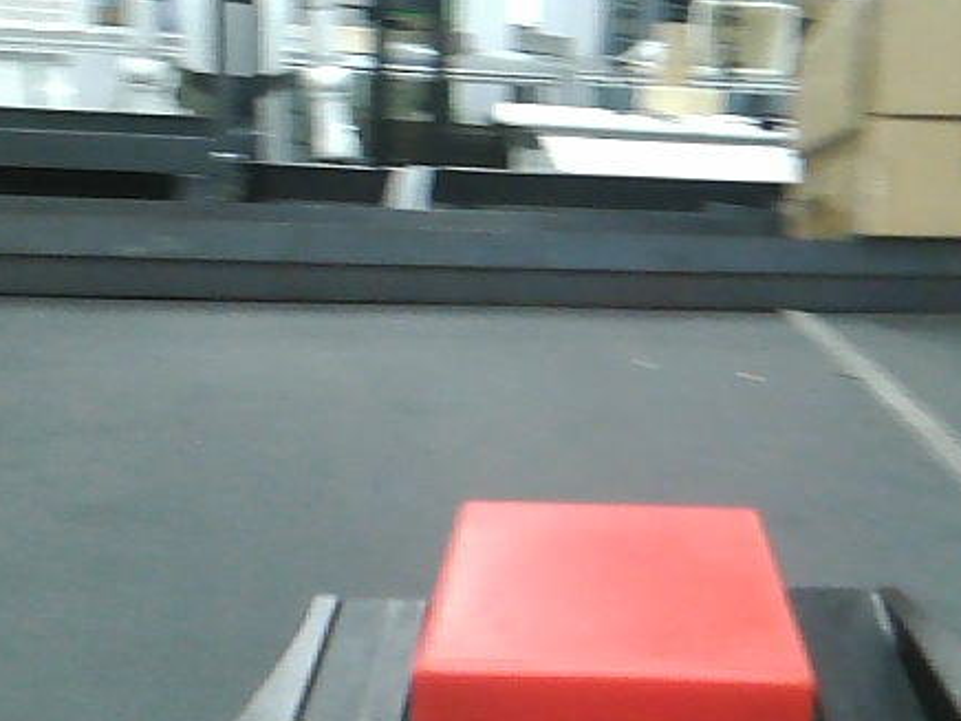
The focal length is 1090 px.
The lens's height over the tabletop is 31.6 centimetres.
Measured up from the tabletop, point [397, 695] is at 25.8 centimetres.
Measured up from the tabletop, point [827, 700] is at 26.0 centimetres.
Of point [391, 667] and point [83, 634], point [391, 667] is higher.
